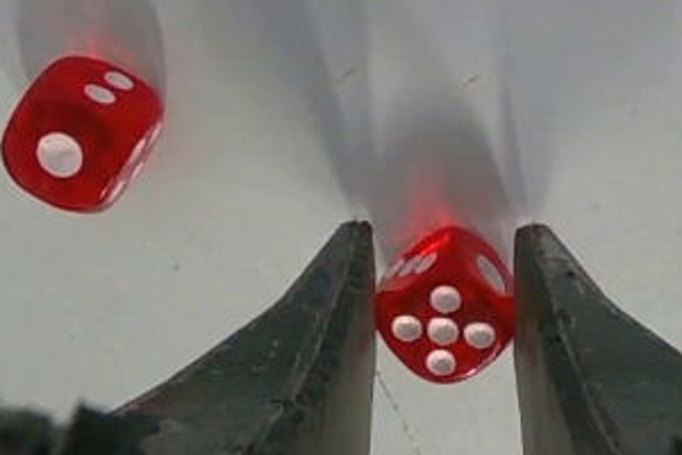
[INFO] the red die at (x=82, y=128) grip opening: 1.9 centimeters.
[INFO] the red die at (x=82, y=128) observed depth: 13.9 centimeters.
